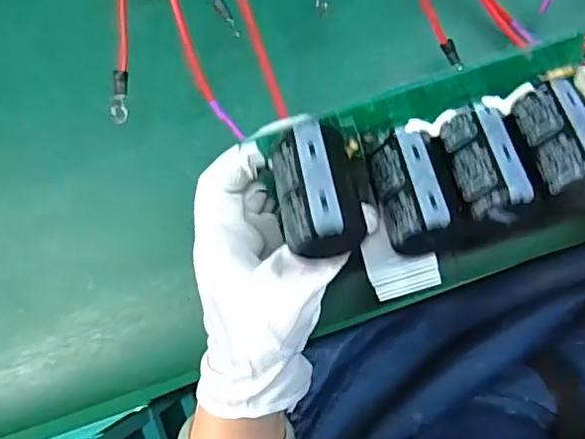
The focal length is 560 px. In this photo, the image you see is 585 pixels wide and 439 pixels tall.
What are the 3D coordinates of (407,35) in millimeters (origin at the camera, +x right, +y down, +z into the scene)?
(69, -109, 333)

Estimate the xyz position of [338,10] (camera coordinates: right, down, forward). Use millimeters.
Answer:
(29, -127, 348)

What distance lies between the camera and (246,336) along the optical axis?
29.3 centimetres

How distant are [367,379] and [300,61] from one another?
273 millimetres

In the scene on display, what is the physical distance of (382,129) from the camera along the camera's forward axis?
0.269 metres

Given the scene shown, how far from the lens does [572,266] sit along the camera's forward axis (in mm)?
401

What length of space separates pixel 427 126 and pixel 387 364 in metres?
0.271

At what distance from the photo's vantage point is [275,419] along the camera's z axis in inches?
13.42

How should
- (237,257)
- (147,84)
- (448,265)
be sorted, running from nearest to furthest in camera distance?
(237,257) → (448,265) → (147,84)

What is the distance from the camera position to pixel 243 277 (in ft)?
0.944

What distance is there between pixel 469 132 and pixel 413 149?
27mm

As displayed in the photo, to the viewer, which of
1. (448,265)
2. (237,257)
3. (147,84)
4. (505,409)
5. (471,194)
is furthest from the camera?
(505,409)

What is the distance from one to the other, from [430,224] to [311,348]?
32.1cm

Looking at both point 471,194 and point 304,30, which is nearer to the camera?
point 471,194

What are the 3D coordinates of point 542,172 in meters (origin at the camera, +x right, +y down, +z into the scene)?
(0.111, -0.021, 0.239)

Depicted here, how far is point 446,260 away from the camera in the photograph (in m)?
0.332

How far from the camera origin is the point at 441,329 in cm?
46.3

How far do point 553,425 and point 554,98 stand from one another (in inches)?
11.48

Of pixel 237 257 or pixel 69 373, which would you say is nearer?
pixel 237 257

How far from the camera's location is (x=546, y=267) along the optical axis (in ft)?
1.368

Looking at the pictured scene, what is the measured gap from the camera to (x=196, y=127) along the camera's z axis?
0.380 metres

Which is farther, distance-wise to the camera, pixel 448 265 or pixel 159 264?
pixel 159 264
